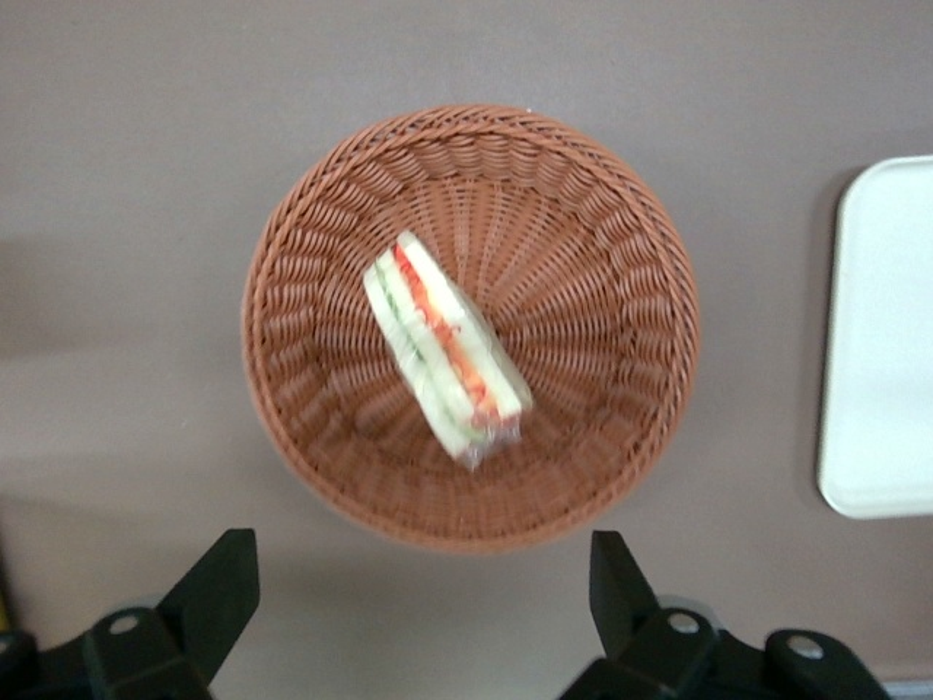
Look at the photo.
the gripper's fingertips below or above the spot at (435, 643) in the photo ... above
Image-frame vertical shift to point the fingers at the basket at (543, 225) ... up
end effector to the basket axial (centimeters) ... 23.9
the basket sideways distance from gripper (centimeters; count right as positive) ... 6.3
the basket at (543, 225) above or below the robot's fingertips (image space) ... above
